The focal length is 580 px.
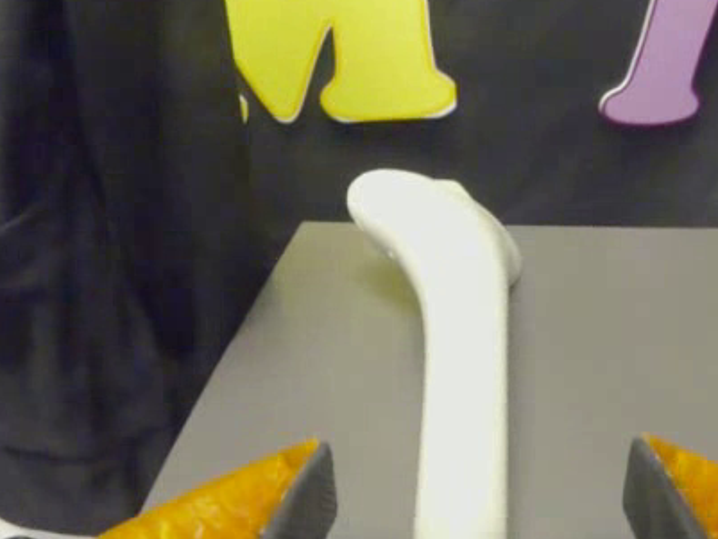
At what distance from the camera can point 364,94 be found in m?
0.656

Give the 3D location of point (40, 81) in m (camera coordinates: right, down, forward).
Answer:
(-0.141, -0.084, 0.203)

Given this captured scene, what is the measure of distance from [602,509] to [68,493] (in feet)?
1.048

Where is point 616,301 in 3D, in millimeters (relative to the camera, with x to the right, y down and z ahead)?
(154, 24, 324)

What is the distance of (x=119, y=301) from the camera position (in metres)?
0.266

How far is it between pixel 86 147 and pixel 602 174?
66.6 cm

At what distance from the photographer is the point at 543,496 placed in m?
0.209

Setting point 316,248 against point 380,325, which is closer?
point 380,325

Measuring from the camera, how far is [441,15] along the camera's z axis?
0.600m

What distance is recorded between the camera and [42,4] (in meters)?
0.187

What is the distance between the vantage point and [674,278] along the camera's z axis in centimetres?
33.9

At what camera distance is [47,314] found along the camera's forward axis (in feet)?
0.825

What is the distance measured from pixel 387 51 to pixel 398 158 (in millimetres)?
160

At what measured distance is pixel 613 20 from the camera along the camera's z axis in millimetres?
579

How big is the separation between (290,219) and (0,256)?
22.00 inches

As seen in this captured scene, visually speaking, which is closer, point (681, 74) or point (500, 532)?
point (500, 532)

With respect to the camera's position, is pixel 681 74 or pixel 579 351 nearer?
pixel 579 351

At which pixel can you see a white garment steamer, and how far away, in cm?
(461,380), 21.5 cm
